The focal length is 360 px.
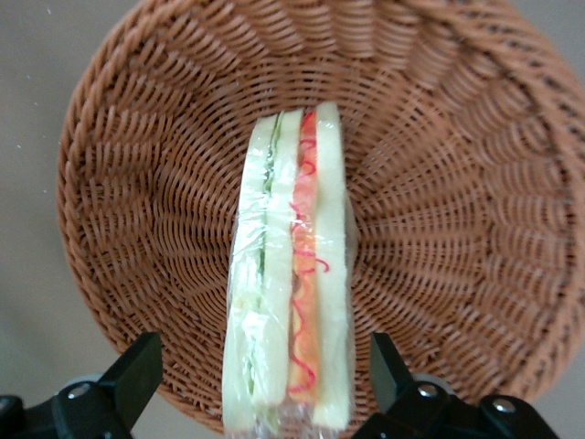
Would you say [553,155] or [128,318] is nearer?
[553,155]

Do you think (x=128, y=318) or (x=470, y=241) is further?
(x=128, y=318)

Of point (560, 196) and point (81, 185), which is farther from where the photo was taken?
point (81, 185)

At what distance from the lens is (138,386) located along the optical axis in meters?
0.13

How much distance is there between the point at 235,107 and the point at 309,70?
49 millimetres

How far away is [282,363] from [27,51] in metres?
0.26

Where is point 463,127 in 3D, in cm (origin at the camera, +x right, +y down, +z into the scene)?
(9.2, -5.3, 19.3)

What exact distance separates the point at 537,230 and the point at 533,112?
0.06 m

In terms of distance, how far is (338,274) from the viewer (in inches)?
5.81

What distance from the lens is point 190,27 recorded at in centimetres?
17.1

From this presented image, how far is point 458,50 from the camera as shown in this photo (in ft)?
0.51

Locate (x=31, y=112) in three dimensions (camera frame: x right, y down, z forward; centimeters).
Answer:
(-18.7, -7.9, 25.0)

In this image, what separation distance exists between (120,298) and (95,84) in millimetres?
137

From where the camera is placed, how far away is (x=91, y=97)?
18.1 cm

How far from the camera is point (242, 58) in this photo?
0.20 m

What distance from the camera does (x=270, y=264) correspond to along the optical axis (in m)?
0.15

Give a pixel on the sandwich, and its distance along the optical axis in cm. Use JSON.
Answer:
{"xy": [291, 275], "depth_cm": 14.6}

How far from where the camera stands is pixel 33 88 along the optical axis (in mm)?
243
